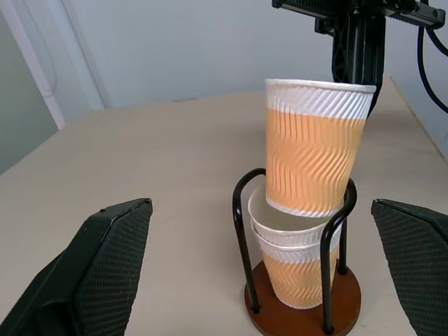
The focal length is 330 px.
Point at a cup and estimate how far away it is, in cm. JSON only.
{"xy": [315, 118], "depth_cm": 19.2}
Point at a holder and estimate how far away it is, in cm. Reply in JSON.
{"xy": [310, 328], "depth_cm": 25.8}
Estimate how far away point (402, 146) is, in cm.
45.1
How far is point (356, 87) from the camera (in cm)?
18.6
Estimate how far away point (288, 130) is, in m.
0.20
